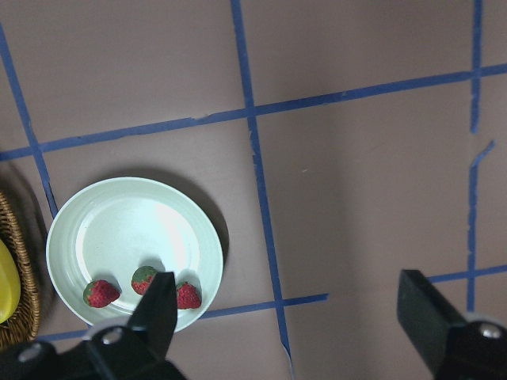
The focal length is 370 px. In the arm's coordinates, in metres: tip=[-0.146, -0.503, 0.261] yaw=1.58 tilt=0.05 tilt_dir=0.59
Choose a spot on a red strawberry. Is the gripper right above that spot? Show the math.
Red strawberry: at (99, 293)
Spot straight below the gripper: (269, 166)
Offset right in the picture ≈ -0.195 m
Offset up in the picture ≈ -0.139 m
Picture right, in the arm's axes = (cos(yaw), sin(yaw)) = (cos(1.58), sin(1.58)) = (-0.009, 1.000)
Picture up, in the arm's axes = (-sin(yaw), cos(yaw)) = (-1.000, -0.009)
Move = offset right * picture right + offset up * picture up = -0.195 * (-0.009, 1.000) + (-0.139) * (-1.000, -0.009) = (0.141, -0.194) m
Goal = tip + move = (-0.146, -0.503) + (0.141, -0.194) = (-0.005, -0.697) m
Distance to move = sqrt(0.141^2 + (-0.194)^2) = 0.240 m
Lined up (within 0.02 m)? 0.240 >= 0.02, so no
